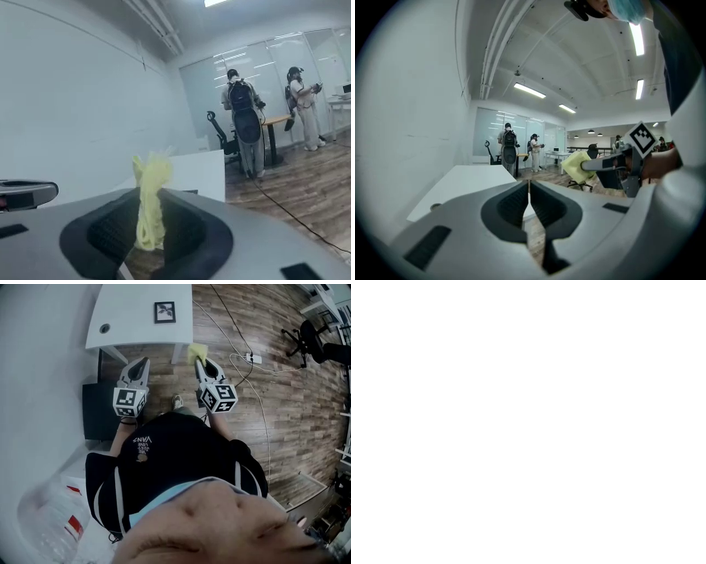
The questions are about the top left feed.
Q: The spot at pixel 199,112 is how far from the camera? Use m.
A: 2.915 m.
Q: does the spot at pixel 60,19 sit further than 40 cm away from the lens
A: Yes.
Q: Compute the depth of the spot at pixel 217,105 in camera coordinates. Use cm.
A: 280.0 cm.
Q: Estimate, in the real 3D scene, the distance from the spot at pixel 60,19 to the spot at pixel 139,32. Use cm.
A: 167.2 cm.
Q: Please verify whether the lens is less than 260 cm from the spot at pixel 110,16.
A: Yes.
